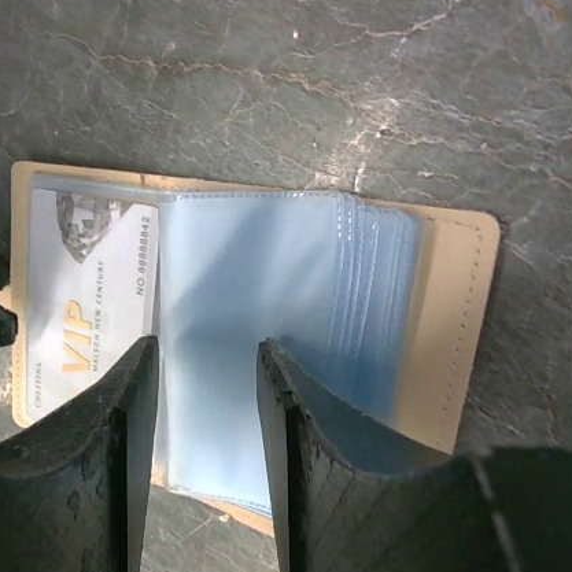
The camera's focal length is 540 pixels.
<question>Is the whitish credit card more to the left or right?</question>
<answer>left</answer>
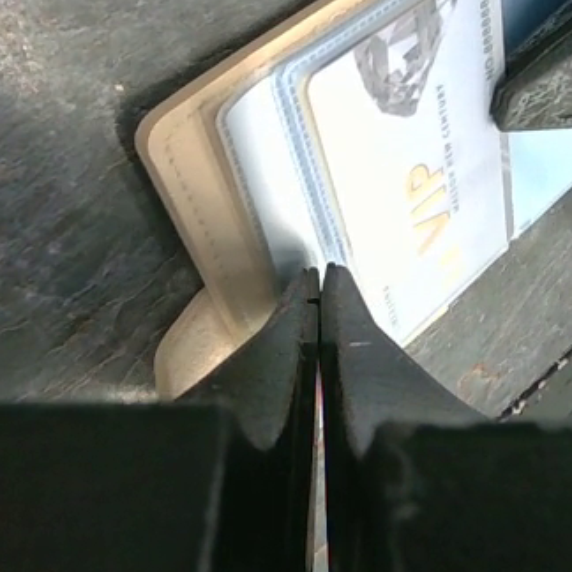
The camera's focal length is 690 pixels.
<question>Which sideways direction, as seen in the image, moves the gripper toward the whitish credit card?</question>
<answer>right</answer>
